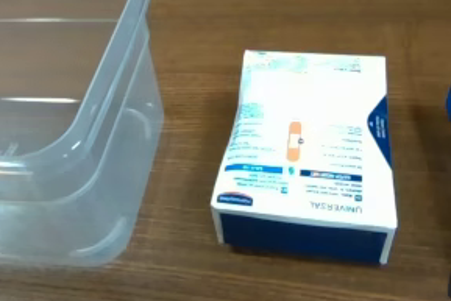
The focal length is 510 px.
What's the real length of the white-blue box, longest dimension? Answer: Roughly 10.6 centimeters
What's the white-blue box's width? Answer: Roughly 7.5 centimeters
